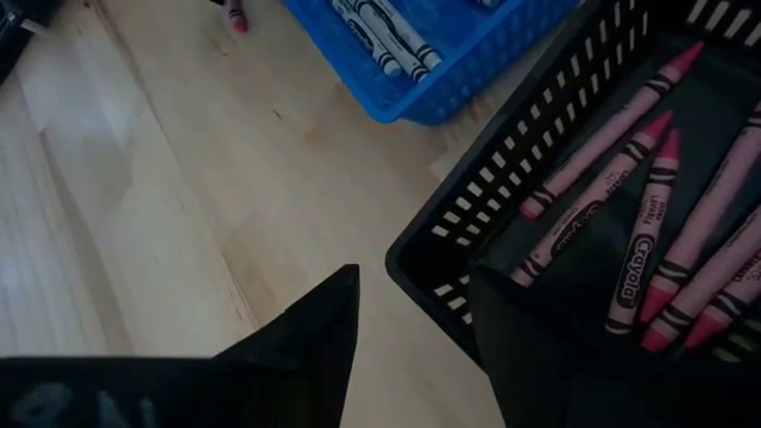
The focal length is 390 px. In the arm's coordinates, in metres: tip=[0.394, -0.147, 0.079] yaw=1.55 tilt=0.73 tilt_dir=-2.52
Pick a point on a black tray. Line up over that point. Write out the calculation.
Black tray: pixel (504, 246)
Where the gripper would land: (457, 288)
Error right in the picture ~ 0.012 m
Error up in the picture ~ 0.019 m
Picture right, in the arm's axes = (cos(yaw), sin(yaw)) = (cos(1.55), sin(1.55)) = (0.021, 1.000)
Picture up, in the arm's axes = (-sin(yaw), cos(yaw)) = (-1.000, 0.021)
Move = error right * picture right + error up * picture up = 0.012 * (0.021, 1.000) + 0.019 * (-1.000, 0.021) = (-0.019, 0.012) m
Target = tip + move = (0.394, -0.147) + (-0.019, 0.012) = (0.375, -0.135) m
Distance to move = sqrt((-0.019)**2 + 0.012**2) = 0.022 m
Lined up already (within 0.02 m)? 0.022 >= 0.02, so no
